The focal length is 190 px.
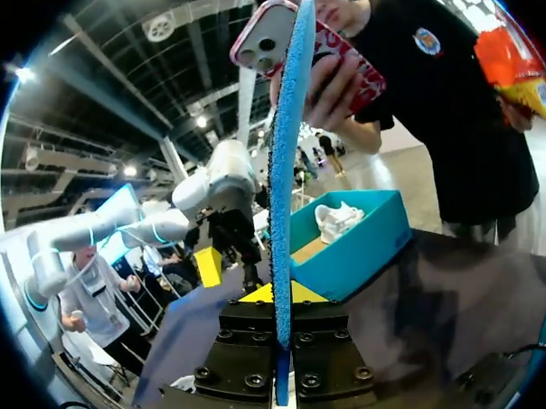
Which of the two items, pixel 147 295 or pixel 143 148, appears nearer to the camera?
pixel 147 295

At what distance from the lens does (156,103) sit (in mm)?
4430

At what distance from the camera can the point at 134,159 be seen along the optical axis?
5.529 m

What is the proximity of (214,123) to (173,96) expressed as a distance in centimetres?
250.1

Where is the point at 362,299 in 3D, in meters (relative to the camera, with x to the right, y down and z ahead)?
(0.181, 0.195, 0.325)

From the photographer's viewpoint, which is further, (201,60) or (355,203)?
(201,60)

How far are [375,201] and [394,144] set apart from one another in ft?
18.554

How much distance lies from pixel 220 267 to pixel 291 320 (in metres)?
0.132

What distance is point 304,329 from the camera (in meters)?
0.070

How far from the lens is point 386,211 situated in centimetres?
36.3

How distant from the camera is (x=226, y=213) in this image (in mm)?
266

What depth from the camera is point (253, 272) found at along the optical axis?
0.285 m

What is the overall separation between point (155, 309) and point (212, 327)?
2.943 metres

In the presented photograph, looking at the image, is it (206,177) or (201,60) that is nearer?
(206,177)

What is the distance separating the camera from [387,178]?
3177 millimetres

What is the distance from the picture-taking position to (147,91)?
3.762 metres

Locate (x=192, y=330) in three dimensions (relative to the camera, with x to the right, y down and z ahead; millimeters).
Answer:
(-288, 430, 507)

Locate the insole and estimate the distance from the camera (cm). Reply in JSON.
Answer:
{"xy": [285, 153], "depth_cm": 5.6}
